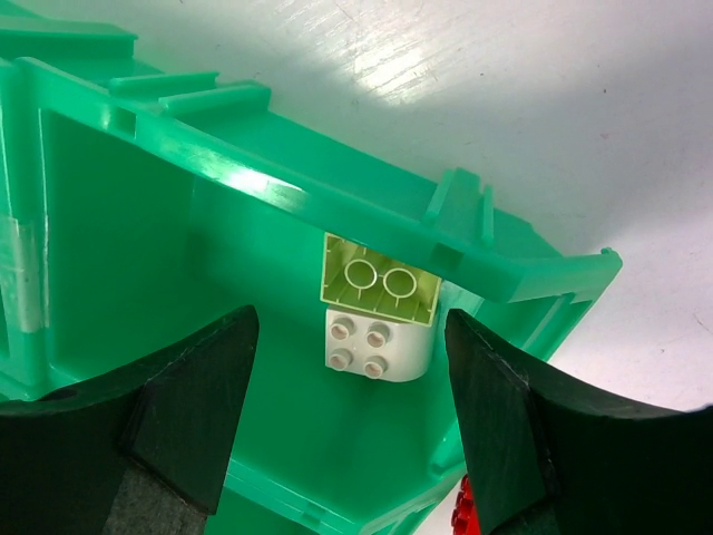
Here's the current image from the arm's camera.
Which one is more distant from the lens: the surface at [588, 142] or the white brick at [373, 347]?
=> Probably the white brick at [373, 347].
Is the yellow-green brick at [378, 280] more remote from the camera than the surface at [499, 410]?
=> yes
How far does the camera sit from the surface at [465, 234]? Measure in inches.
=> Somewhere near 4.3in.
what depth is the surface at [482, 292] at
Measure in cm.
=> Roughly 10.5cm from the viewpoint.
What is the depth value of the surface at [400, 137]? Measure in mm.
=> It's about 171mm away.
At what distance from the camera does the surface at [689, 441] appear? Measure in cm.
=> About 4.1cm.
